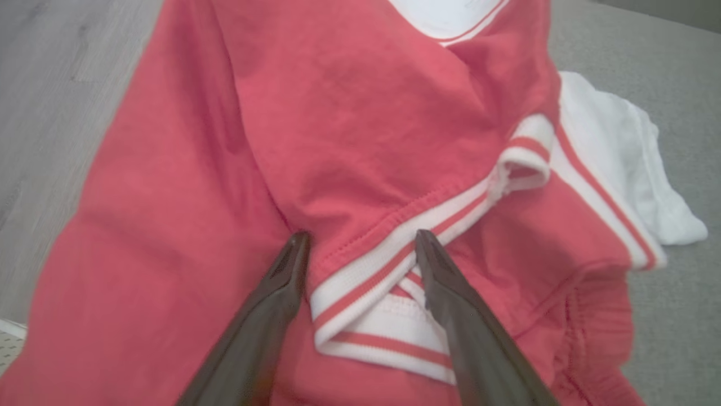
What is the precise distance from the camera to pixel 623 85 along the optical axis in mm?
159

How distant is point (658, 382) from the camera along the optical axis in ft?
0.355

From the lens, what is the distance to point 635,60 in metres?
0.169

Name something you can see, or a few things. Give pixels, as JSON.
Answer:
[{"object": "white panel", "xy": [613, 163]}, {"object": "garment", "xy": [348, 113]}]

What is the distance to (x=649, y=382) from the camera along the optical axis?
10.8 cm

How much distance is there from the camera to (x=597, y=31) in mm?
178

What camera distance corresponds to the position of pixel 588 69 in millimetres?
162

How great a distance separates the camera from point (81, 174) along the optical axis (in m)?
0.143

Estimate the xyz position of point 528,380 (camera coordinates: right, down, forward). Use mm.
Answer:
(35, 34, 55)

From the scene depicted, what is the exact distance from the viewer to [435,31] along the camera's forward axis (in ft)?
0.537

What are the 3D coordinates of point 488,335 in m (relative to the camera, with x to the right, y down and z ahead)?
(0.030, 0.028, 0.064)
